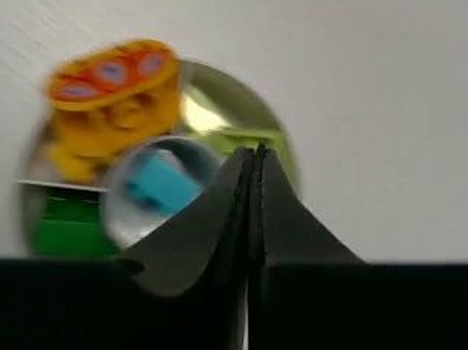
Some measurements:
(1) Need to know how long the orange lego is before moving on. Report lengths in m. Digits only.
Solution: 0.070
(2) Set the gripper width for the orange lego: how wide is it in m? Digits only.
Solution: 0.048
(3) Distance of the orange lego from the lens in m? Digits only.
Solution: 0.262
